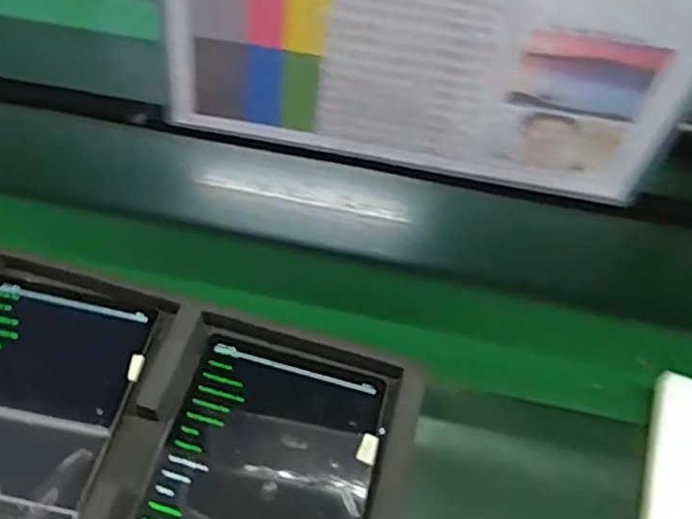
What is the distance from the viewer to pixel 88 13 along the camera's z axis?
3.489 ft

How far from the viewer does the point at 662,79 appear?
15.07 inches

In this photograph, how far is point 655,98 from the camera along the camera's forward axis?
0.39 m

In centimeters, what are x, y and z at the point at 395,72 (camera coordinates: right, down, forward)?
(2.6, -11.1, 39.7)

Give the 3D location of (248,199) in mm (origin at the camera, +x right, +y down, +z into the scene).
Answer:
(-120, -71, 763)

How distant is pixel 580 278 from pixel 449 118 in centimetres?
40.7

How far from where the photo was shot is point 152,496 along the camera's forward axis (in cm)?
48.4

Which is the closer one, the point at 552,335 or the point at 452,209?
the point at 552,335

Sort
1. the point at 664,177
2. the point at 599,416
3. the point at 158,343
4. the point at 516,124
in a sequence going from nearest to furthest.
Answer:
the point at 516,124 → the point at 158,343 → the point at 599,416 → the point at 664,177

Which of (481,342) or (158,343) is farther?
(481,342)

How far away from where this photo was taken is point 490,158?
43.6 cm

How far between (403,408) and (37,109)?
0.63 m

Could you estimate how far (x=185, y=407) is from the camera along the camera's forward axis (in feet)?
1.75

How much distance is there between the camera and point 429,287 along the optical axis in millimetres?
717

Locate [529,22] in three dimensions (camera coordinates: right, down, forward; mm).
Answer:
(94, -125, 364)

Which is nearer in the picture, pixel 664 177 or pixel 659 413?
pixel 659 413

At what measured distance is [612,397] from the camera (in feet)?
2.13

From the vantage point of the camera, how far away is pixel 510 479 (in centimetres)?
56.6

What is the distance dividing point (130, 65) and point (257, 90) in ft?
2.62

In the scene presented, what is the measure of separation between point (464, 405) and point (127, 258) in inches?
14.75

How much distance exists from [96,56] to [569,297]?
2.794 feet

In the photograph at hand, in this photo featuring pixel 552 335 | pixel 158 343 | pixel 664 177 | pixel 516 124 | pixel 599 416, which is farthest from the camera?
pixel 664 177

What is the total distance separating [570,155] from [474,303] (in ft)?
1.00
